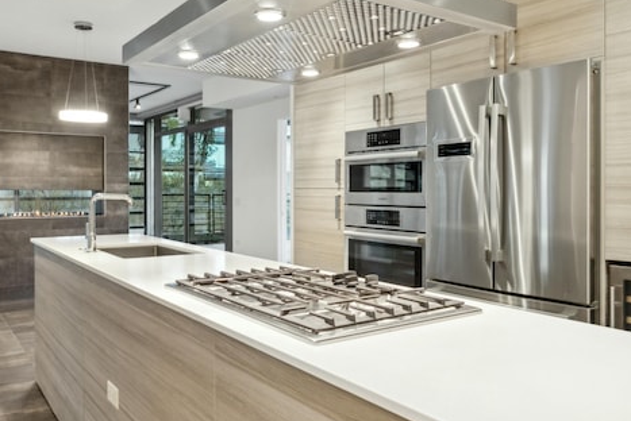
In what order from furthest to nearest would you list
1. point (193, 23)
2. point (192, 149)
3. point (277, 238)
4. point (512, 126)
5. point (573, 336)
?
point (192, 149) > point (277, 238) > point (512, 126) > point (193, 23) > point (573, 336)

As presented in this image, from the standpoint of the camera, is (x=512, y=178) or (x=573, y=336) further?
(x=512, y=178)

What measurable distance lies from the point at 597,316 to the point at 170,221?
7778 millimetres

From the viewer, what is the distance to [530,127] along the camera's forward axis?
2811 millimetres

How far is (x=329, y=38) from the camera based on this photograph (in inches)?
75.2

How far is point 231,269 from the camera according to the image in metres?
2.31

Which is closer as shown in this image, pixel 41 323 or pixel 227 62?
pixel 227 62

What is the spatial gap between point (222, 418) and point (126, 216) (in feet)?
18.8

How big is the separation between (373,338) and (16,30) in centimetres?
522

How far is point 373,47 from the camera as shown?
6.73ft

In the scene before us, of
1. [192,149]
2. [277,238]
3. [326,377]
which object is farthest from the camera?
[192,149]

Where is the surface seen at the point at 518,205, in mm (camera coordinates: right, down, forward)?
(1030, -25, 2875)

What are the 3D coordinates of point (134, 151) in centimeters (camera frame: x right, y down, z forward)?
(-363, -118, 1059)

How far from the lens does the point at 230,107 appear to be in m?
7.30

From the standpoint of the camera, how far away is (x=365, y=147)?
3841 mm

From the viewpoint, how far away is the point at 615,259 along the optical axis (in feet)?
8.50

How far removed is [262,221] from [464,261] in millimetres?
4321

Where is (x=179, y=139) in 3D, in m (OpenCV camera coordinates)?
(-2.36, -1.22, 9.18)

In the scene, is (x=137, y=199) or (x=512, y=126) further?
(x=137, y=199)

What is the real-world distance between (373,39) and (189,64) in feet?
2.54

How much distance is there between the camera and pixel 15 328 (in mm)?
4680

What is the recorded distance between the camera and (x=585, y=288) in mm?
2641

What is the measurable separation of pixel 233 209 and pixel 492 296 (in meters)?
5.16
